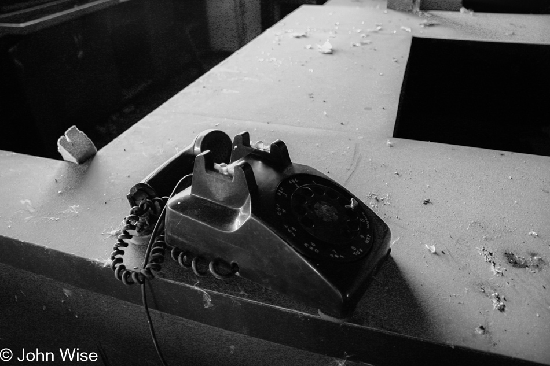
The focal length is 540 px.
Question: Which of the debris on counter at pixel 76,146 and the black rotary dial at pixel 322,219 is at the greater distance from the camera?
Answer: Of the debris on counter at pixel 76,146 and the black rotary dial at pixel 322,219, the more remote from the camera is the debris on counter.

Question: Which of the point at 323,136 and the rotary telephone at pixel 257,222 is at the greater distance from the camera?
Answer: Of the point at 323,136 and the rotary telephone at pixel 257,222, the more remote from the camera is the point at 323,136.

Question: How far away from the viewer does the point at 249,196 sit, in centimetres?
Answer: The camera is separated from the point at 249,196 by 51.1 centimetres.

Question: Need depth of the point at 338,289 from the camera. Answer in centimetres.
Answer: In this image, the depth of the point at 338,289 is roughly 48.2 centimetres.

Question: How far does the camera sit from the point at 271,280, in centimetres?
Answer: From the viewpoint of this photo, the point at 271,280 is 51.8 centimetres away.

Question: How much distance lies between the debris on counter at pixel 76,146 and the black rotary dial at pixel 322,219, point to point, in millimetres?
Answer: From the debris on counter at pixel 76,146 to the black rotary dial at pixel 322,219 it is 434 millimetres.

